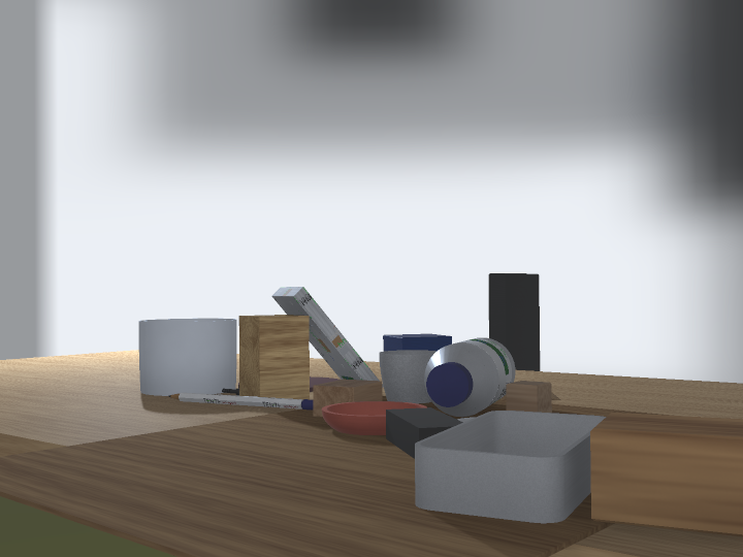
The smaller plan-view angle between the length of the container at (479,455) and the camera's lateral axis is 63 degrees.
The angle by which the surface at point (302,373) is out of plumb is 0 degrees.
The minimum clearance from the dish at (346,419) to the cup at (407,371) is 8 centimetres.
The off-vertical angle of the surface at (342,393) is 0 degrees.
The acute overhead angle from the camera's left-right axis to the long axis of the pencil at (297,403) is 26 degrees.
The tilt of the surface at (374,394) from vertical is 0 degrees.
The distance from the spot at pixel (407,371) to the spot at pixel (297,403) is 9 centimetres.
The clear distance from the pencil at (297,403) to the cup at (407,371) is 6 centimetres.
